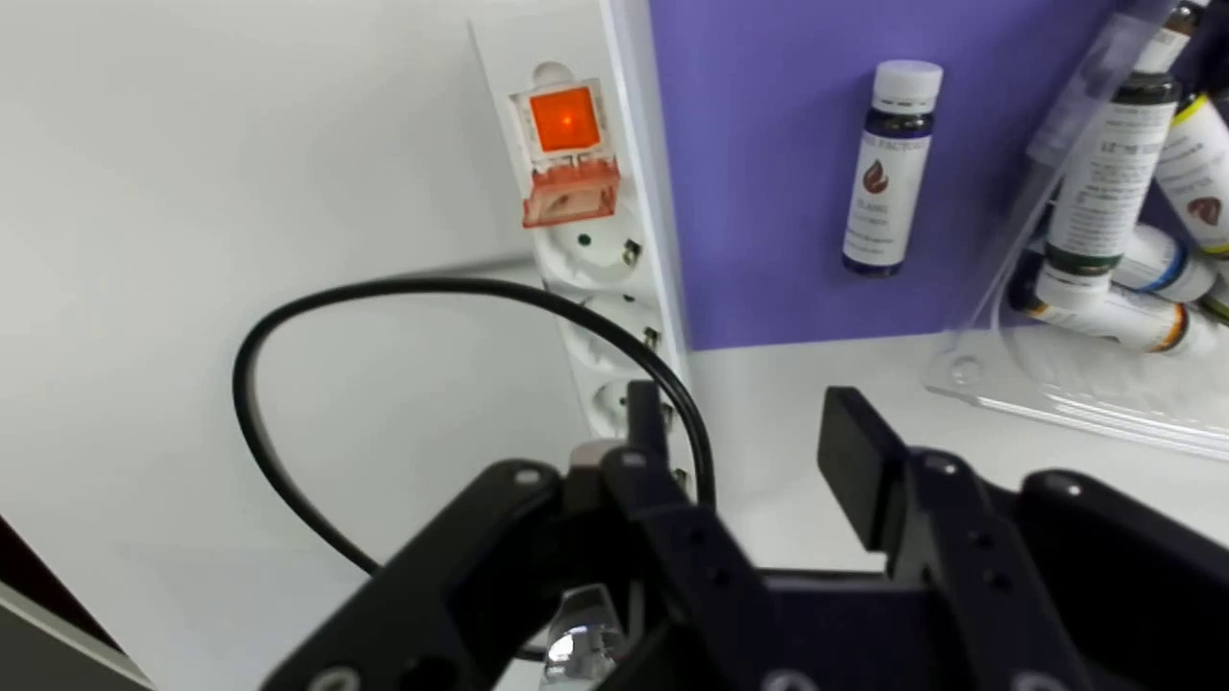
> After a horizontal flip of the picture, which one should I tell a viewer is the rightmost, the bottle at pixel [898, 126] or the orange-red switch at pixel [565, 118]?
The orange-red switch
> If I pad the canvas so the bottle at pixel [898, 126] ends up centred, which side needs the extra padding, right or left?
Right
